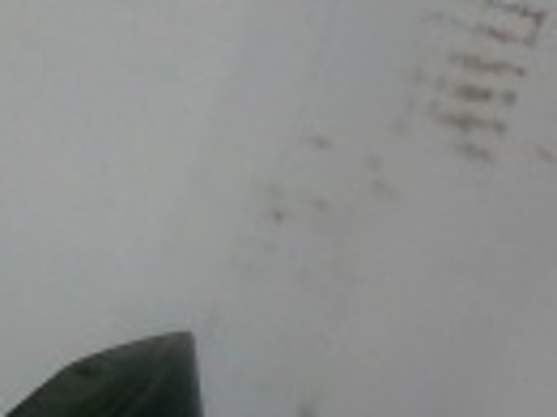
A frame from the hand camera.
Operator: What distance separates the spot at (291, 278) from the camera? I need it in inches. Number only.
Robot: 14.2
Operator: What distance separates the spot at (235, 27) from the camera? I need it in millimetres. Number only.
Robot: 378
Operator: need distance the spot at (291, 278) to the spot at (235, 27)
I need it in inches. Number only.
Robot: 3.9
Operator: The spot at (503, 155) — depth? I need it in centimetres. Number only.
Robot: 34.0
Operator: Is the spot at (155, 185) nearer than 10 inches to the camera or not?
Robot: No.
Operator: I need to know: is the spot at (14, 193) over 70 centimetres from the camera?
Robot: No.
